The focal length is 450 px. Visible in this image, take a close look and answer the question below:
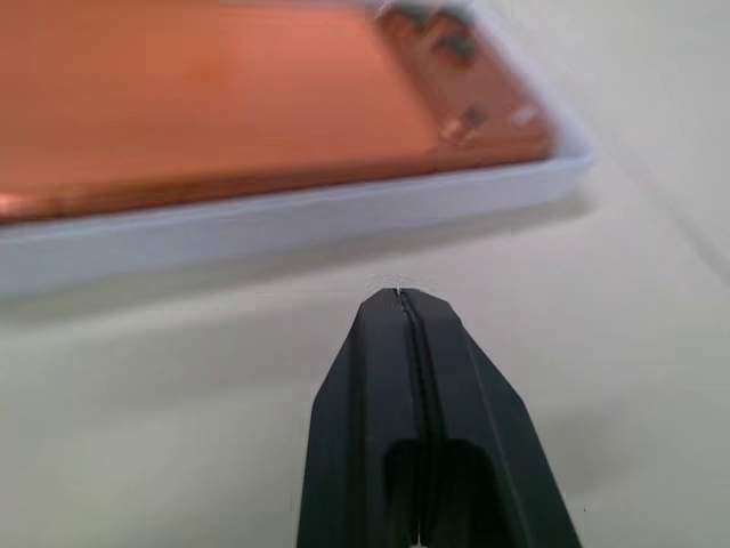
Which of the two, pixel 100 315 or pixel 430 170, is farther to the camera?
pixel 430 170

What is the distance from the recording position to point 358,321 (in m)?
0.078

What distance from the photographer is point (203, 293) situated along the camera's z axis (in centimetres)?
11.7

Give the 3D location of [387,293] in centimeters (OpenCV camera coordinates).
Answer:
(0.5, 0.4, 8.7)

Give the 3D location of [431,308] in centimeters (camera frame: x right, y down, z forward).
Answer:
(1.3, 0.6, 8.0)

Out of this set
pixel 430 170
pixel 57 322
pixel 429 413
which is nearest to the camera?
pixel 429 413

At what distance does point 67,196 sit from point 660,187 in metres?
0.219

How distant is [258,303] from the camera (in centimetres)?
11.9

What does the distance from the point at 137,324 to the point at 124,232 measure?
0.92 inches

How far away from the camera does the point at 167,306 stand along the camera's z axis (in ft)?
0.371

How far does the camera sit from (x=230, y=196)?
0.412ft

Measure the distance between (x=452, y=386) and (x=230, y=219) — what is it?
0.256ft

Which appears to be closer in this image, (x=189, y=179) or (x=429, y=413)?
(x=429, y=413)

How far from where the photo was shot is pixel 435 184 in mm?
139

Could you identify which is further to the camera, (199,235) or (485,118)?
(485,118)

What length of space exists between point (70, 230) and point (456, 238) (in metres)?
0.109

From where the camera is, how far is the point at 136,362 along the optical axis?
0.344 feet

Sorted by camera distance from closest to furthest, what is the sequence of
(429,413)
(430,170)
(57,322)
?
(429,413) → (57,322) → (430,170)

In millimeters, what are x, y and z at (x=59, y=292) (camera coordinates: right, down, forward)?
(-73, 5, 108)

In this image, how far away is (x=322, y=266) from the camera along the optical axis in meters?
0.128

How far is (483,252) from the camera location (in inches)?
5.75

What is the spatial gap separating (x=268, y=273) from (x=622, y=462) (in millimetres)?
103
